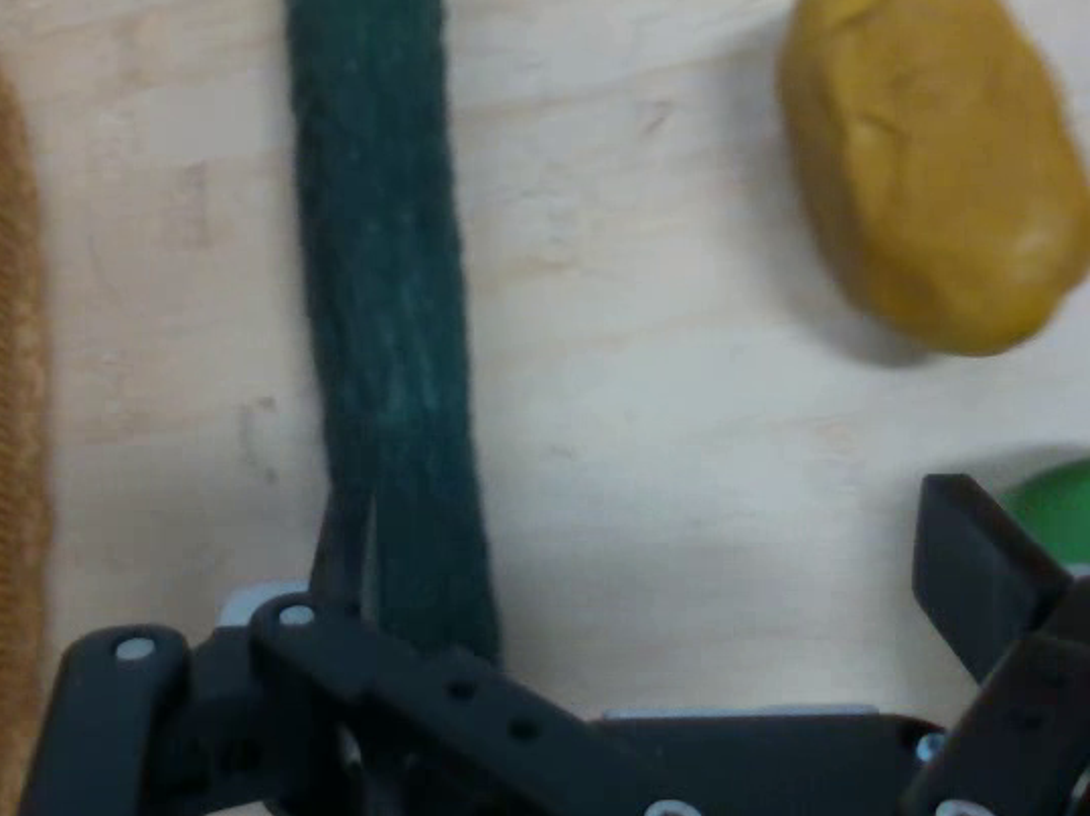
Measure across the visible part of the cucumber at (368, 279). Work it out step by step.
Real size ≈ 3.7 cm
Edge pixels: (304, 285), (460, 271)
Apparent size = √((460 - 304)² + (285 - 271)²) = 157 px
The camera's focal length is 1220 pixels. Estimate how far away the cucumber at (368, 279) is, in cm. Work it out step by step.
Depth = focal length · real size / apparent size = 1220 · 3.7 / 157 = 28.8 cm
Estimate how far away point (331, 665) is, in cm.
12.6
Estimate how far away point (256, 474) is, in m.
0.31
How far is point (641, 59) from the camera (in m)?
0.32
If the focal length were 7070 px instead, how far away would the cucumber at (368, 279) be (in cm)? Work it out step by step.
Depth = focal length · real size / apparent size = 7070 · 3.7 / 157 = 166.6 cm
